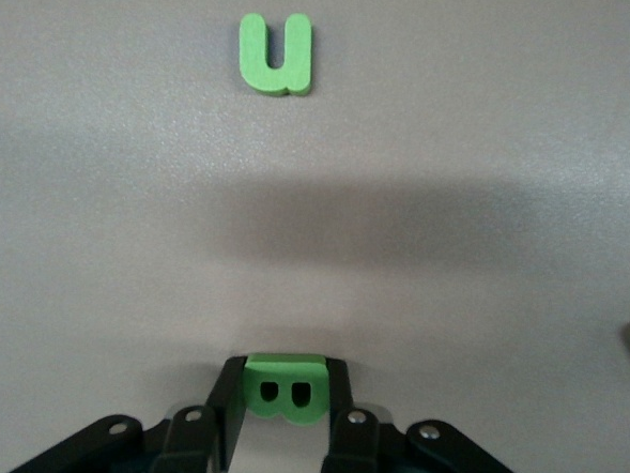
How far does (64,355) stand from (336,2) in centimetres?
16.1

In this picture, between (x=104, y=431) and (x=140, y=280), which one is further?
(x=140, y=280)

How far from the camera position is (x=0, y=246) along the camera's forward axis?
15.0 centimetres

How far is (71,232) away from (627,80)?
0.657 feet

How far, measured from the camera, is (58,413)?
0.522 ft

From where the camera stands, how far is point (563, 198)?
145mm

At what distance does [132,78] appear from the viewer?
0.142 meters

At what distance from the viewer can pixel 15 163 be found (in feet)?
0.479

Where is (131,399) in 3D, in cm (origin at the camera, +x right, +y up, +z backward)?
(-7.1, -6.3, -15.8)

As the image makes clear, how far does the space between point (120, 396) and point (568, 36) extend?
8.08 inches

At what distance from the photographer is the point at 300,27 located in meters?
0.132

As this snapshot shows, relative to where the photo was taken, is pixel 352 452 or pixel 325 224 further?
pixel 325 224

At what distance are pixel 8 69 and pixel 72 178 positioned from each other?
42 millimetres

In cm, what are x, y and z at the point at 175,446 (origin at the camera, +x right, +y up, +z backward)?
(-3.4, -5.1, -9.9)

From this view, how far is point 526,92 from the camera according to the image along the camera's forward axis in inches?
5.52

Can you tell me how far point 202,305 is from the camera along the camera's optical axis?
152 mm

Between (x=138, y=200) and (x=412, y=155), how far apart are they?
3.86 inches

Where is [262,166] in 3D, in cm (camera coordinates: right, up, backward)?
(-1.8, 2.4, -14.5)

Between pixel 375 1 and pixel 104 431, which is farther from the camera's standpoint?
pixel 375 1

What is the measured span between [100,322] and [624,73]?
0.669 ft

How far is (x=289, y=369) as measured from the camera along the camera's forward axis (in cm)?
14.7
